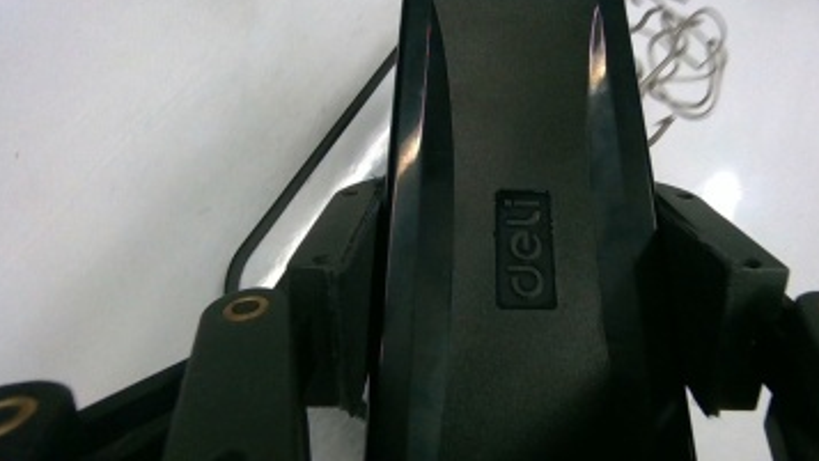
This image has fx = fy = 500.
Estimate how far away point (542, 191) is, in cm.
7.9
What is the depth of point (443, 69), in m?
0.086
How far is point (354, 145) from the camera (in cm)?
14.1
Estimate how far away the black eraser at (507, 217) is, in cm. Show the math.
True span: about 4.3 cm
Edges: (386, 217), (654, 217)
Apparent span = 654 - 386 = 268 px
Depth = focal length * true span / apparent span = 500 * 4.3 / 268 = 8.0 cm
